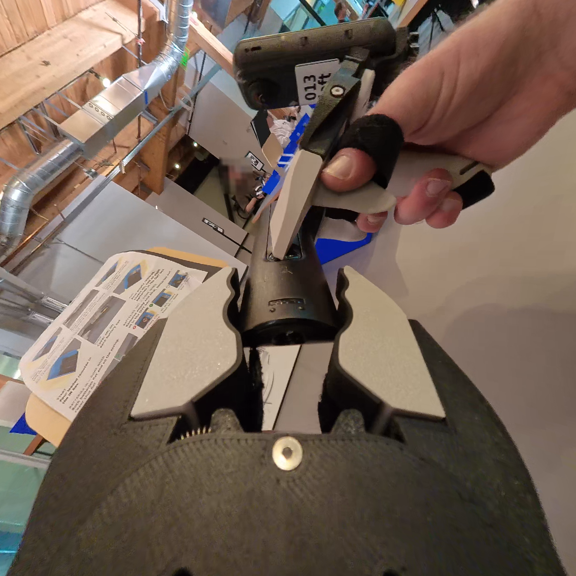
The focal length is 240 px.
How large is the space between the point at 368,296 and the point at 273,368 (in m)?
0.384

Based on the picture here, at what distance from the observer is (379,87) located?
178mm

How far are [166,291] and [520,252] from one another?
468 millimetres

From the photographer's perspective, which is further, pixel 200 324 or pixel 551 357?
pixel 551 357

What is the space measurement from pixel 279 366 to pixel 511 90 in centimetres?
41.7

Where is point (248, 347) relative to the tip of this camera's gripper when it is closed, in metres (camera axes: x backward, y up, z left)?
(0.049, -0.033, 0.016)

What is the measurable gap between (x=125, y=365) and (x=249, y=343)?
4.0cm

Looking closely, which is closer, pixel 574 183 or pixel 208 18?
pixel 574 183

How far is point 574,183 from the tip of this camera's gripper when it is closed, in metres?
0.253

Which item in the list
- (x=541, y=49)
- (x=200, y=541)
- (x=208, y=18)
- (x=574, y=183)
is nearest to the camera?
(x=200, y=541)

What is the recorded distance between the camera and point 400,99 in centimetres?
12.1

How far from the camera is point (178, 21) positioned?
3.114m

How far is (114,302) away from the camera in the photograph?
0.437 meters

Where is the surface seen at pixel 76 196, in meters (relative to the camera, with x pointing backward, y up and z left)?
(-3.859, 1.464, 3.371)

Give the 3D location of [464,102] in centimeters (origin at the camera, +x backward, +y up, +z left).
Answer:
(-12.4, 9.5, -9.1)

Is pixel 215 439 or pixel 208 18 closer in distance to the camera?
pixel 215 439

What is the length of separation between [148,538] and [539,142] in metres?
0.393

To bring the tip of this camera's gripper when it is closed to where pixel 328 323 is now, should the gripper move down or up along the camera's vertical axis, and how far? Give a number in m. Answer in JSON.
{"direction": "down", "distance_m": 0.023}

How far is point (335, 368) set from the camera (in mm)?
72

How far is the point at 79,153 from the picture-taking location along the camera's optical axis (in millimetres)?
2777

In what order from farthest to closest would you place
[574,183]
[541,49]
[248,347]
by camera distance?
[574,183] → [541,49] → [248,347]

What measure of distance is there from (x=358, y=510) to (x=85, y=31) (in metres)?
4.617

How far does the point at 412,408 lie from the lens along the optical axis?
0.199 feet

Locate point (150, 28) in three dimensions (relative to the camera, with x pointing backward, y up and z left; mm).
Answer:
(-3461, 3718, 1970)

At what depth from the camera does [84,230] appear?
393.8 cm

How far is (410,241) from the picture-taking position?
0.327 m

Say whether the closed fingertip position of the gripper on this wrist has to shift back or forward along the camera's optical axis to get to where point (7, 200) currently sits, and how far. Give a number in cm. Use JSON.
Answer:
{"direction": "forward", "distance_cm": 225.8}
